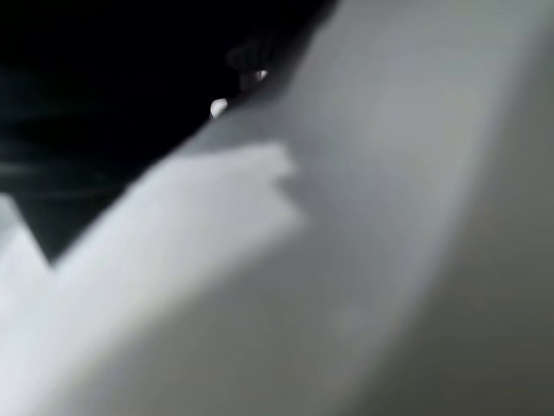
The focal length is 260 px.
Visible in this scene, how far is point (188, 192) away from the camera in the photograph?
15.6cm

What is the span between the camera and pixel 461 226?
0.134m

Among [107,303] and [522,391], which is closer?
[522,391]

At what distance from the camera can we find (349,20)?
0.149 metres

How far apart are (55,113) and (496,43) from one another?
8.73 inches

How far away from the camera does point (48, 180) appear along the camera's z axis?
13.3cm

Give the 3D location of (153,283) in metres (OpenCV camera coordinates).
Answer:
(-0.065, 0.036, 0.145)

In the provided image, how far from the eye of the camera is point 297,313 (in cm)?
12.9

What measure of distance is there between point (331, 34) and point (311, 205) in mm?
101

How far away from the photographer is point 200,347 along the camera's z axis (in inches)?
5.08

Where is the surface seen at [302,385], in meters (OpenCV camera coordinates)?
(0.015, 0.075, 0.117)

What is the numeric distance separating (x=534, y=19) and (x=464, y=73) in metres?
0.049

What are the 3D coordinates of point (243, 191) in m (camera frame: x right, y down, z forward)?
(-0.015, -0.015, 0.152)

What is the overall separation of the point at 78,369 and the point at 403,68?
0.239 metres

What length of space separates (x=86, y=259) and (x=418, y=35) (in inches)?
9.16

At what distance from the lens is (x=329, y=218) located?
0.141 m

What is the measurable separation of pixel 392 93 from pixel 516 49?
0.069 meters

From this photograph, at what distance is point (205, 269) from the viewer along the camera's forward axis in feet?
0.469

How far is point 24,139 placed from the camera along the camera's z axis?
11.5 cm
